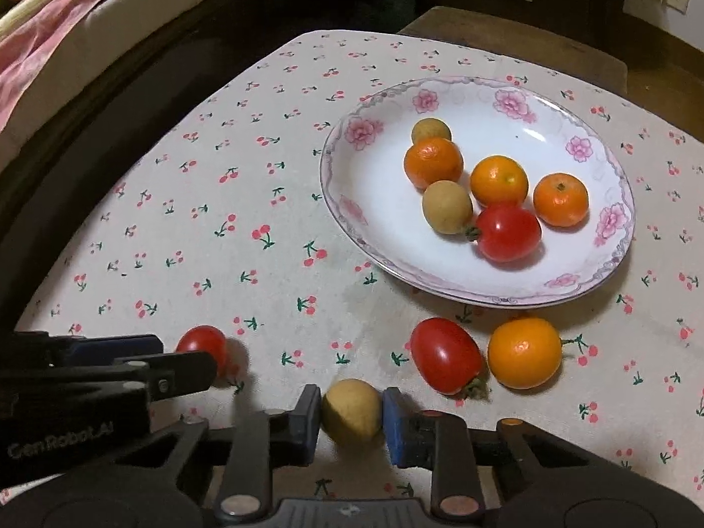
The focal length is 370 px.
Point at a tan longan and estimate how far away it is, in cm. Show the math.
Position in the image: (351, 411)
Endpoints: (352, 378), (352, 448)
Size in pixels = 448 − 378 = 70 px
Actual size ≈ 2.7 cm
Distance = focal length × actual size ÷ size in pixels = 370 × 2.7 ÷ 70 = 14.3 cm
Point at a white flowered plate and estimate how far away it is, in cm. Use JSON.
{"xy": [361, 202], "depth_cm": 20.6}
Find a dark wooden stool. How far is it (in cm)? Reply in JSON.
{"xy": [521, 32], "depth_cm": 33.6}
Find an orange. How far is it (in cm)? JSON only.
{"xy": [524, 352], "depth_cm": 14.6}
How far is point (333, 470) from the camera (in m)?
0.163
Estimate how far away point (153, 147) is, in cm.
29.0
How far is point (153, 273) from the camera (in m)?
0.226
